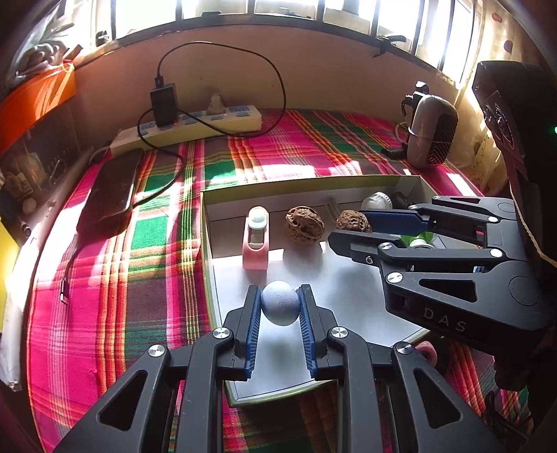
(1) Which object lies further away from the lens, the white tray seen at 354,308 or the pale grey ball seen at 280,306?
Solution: white tray
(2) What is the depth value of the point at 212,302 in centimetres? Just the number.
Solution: 11.2
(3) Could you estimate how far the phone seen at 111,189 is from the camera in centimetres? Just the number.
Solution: 19.3
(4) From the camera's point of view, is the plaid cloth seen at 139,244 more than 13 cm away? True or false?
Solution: True
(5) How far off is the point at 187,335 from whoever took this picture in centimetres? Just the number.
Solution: 12.3
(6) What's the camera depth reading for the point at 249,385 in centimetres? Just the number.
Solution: 10.6
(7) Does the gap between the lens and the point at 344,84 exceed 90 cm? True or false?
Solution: False
